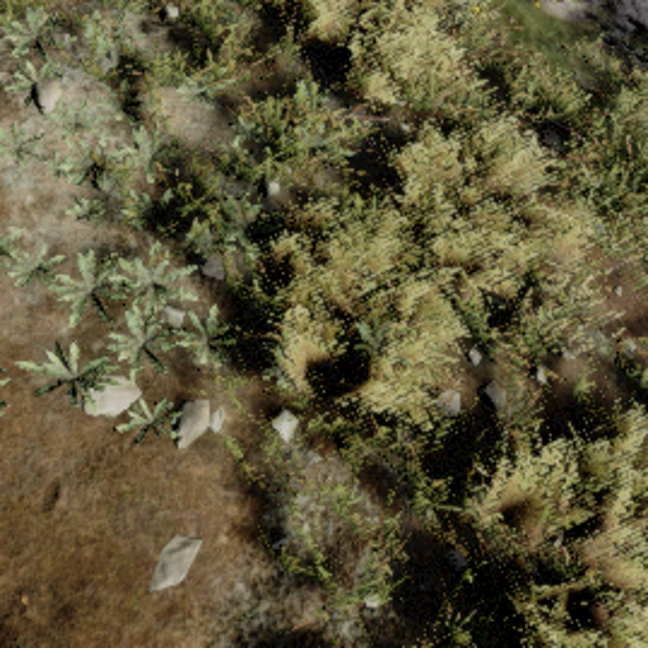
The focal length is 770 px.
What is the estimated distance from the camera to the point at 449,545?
2408 millimetres

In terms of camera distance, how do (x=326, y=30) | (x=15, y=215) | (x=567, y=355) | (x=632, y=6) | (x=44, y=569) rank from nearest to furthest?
(x=44, y=569) < (x=15, y=215) < (x=567, y=355) < (x=326, y=30) < (x=632, y=6)

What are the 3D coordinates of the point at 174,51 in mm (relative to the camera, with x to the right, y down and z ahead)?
(-590, -1077, 2929)

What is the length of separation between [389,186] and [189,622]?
169 cm

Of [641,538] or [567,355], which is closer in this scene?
[641,538]

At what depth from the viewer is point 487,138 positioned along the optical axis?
10.2ft

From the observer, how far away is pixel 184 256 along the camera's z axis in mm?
2545

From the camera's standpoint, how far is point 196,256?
2.56 metres

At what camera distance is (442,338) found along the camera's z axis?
2.62 m

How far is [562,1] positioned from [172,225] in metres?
2.56

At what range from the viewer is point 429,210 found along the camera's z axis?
2.75 meters

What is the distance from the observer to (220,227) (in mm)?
2642

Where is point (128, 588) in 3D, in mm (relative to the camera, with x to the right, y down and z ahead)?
(-511, 680, 2040)

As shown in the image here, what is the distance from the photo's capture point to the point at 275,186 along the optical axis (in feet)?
8.98

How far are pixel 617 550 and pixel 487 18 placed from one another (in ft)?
8.23

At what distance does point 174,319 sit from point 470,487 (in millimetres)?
1078

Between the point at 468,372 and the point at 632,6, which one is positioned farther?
the point at 632,6

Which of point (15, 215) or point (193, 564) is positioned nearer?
point (193, 564)

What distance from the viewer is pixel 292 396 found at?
8.05ft

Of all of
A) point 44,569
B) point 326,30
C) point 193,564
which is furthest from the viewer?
point 326,30

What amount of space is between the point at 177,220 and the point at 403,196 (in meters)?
0.89

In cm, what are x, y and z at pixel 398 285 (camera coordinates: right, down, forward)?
(25, -14, 269)

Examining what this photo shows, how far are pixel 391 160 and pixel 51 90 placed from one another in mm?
1325
